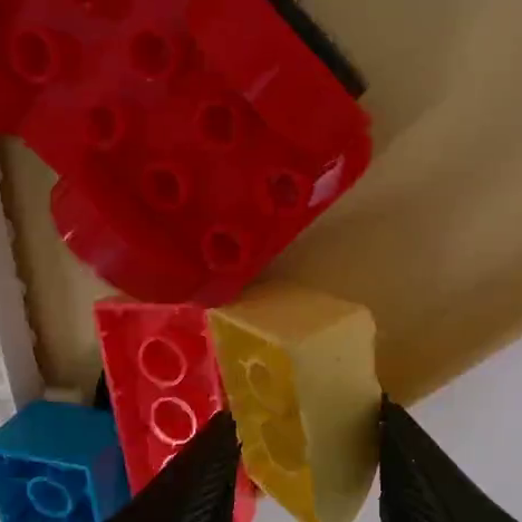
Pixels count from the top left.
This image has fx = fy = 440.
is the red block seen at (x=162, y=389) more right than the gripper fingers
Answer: no
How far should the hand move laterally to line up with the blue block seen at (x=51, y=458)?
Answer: Estimate: 6.2cm left.
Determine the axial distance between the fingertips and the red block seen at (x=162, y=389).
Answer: 0.8cm or so.
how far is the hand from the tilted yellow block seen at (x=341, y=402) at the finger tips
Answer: I estimate 1.7cm.
